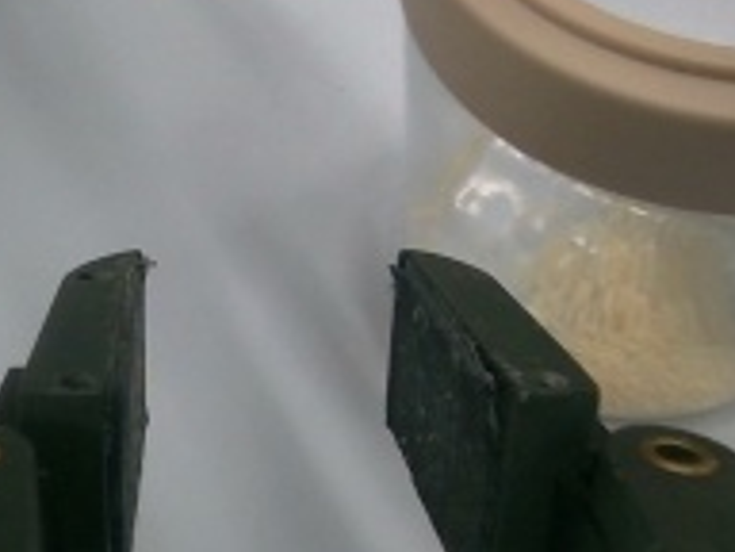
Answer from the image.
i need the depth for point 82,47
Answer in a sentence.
The camera sees point 82,47 at a depth of 22.0 centimeters.
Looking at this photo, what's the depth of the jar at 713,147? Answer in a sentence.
Seen from the camera, the jar at 713,147 lies at a depth of 8.8 centimeters.
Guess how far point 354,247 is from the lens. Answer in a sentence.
The picture puts point 354,247 at a depth of 18.6 centimeters.
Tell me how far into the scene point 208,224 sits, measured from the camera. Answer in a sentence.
The camera's distance to point 208,224 comes out to 19.2 centimeters.
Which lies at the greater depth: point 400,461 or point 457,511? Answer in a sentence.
Depth comparison of point 400,461 and point 457,511: the farther is point 400,461.
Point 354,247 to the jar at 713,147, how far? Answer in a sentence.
The estimated distance from the jar at 713,147 to point 354,247 is 10.5 centimeters.
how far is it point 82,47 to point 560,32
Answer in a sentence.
Measured point to point, point 82,47 and point 560,32 are 16.6 centimeters apart.
